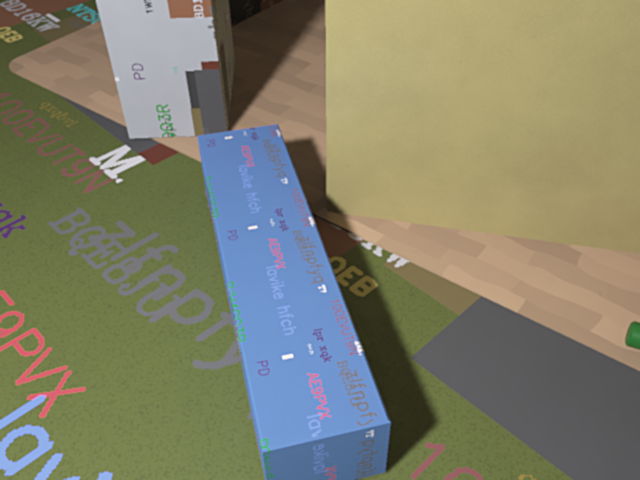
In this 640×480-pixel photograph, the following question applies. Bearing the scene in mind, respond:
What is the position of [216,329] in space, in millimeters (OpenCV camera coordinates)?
(-47, 40, 299)

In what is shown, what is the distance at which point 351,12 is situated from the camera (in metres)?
0.279

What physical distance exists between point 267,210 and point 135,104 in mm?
141

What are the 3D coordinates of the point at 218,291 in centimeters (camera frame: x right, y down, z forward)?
(-4.8, 2.5, 31.6)

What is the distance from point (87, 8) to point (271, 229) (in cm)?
36.9

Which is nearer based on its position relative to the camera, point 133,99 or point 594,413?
point 594,413

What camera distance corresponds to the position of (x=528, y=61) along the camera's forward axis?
0.277 meters

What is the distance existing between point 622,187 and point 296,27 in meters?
0.303

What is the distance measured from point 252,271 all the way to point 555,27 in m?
0.157

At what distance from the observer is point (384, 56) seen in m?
0.289

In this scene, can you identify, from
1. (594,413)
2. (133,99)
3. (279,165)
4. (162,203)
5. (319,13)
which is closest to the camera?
(594,413)

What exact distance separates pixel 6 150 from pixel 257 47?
0.194 metres

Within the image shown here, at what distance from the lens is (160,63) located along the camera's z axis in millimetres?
376

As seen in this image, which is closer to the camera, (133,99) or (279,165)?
(279,165)

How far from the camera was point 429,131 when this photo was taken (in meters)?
0.309

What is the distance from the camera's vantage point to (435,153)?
31.7 cm

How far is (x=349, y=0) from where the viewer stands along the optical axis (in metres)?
0.276

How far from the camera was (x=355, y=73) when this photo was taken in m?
0.298

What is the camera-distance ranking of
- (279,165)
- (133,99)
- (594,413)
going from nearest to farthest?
(594,413) → (279,165) → (133,99)

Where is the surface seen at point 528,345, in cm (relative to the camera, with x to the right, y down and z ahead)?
(9.1, 4.6, 29.0)

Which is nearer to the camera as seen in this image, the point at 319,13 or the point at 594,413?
the point at 594,413

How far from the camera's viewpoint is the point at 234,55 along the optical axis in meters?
0.489

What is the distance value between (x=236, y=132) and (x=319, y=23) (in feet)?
0.706
